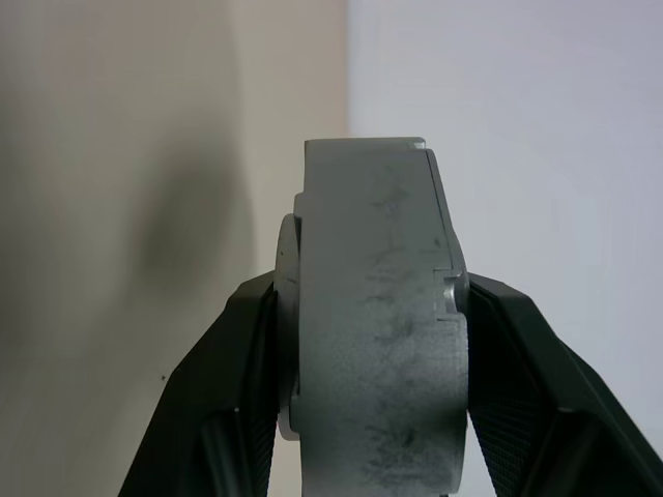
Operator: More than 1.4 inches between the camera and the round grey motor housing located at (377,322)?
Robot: Yes.
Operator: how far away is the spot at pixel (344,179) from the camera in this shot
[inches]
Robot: 3.5 inches, roughly.
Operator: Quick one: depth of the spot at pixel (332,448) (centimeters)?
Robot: 7.0 centimeters.
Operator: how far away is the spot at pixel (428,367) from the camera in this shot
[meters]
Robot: It's 0.069 meters away.
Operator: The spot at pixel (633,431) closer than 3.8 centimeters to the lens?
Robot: No.
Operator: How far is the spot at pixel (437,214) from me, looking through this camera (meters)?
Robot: Depth: 0.083 meters.
